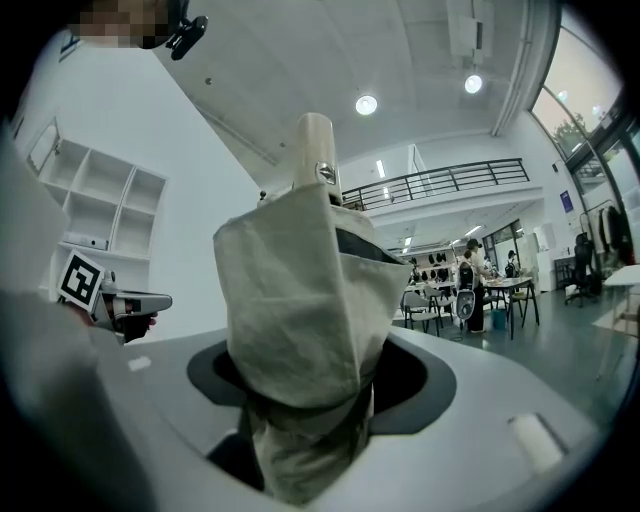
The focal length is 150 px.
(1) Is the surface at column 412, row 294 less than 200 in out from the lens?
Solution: yes
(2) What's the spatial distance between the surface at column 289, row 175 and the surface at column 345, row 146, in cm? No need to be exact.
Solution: 236
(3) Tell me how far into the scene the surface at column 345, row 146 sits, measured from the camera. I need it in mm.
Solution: 4056
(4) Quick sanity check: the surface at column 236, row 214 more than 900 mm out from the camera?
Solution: yes
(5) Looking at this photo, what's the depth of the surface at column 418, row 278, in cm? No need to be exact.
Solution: 329
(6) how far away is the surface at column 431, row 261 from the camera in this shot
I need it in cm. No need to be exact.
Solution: 324
